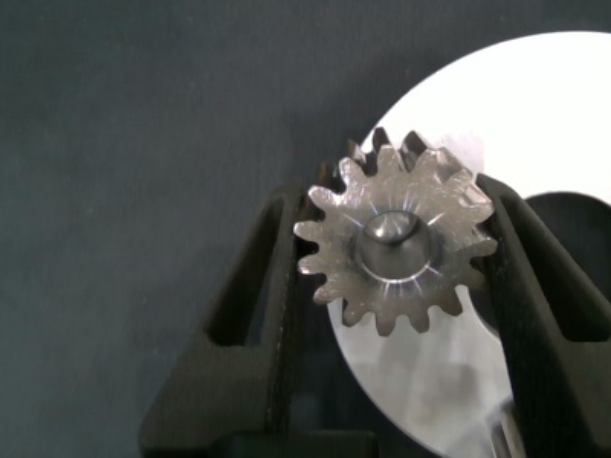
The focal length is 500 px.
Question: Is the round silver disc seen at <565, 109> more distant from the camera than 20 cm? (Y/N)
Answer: N

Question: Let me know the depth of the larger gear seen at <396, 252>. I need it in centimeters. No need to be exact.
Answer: Depth: 10 cm.

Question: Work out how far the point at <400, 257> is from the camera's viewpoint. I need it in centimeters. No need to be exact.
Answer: Maybe 10 cm.

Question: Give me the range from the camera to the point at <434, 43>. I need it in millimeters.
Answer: Around 141 mm.

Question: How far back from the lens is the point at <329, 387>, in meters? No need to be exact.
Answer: Approximately 0.17 m.

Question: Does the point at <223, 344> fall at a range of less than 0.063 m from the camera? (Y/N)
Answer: N

